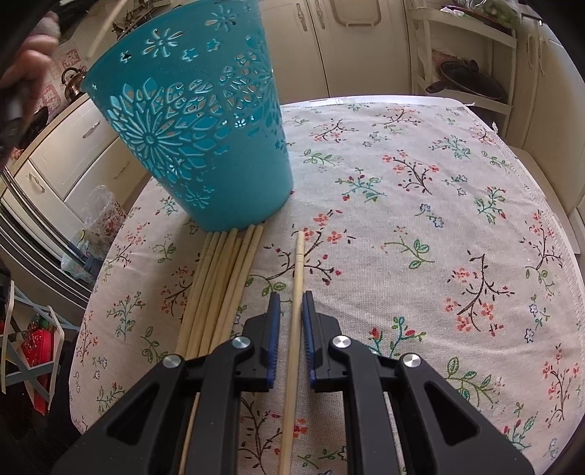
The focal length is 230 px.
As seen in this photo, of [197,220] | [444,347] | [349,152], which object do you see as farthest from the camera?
[349,152]

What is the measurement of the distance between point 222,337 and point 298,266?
0.066m

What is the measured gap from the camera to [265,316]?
4.02 inches

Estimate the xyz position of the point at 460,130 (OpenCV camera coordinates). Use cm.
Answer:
(20.5, -14.0, 19.2)

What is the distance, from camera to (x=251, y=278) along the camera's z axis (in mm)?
150

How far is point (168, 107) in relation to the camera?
8.3cm

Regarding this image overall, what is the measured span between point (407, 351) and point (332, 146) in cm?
19.8

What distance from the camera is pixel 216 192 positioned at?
0.461ft

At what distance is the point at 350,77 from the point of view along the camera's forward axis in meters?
0.734

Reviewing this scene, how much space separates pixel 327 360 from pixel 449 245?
0.375 ft

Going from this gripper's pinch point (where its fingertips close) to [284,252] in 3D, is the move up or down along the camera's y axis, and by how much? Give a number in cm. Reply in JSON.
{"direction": "up", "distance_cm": 3.1}

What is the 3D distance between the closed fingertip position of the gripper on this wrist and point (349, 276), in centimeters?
3.8

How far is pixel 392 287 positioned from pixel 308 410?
8.4 cm

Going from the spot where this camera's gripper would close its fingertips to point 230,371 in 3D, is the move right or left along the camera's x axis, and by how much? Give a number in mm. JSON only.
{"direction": "left", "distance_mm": 22}

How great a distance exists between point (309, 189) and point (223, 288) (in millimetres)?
106

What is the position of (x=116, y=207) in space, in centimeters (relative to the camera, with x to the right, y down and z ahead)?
(-78.2, -16.7, 76.1)

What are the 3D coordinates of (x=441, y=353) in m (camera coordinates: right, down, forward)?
(0.080, 0.058, 0.091)

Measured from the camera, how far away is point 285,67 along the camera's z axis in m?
0.759

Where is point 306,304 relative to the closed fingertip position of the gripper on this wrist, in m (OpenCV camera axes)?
(0.006, -0.006, -0.018)

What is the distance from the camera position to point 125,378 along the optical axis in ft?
0.384

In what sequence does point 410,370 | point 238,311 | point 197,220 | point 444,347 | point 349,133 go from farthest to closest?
point 349,133, point 197,220, point 238,311, point 444,347, point 410,370

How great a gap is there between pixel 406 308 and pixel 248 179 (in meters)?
0.127

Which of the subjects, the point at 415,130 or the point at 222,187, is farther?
the point at 415,130

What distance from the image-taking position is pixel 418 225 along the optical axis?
0.141m

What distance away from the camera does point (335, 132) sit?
0.230 meters

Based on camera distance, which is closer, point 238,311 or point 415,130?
point 238,311

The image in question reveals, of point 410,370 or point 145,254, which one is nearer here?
point 410,370
